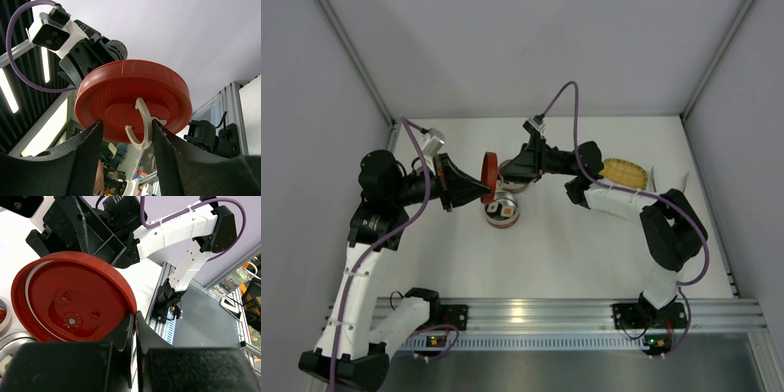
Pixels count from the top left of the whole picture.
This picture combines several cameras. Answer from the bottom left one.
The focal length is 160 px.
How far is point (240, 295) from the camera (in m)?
1.116
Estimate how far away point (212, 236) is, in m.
0.371
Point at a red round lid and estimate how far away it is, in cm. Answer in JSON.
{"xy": [73, 300], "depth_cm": 15.1}
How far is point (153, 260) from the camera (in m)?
0.950
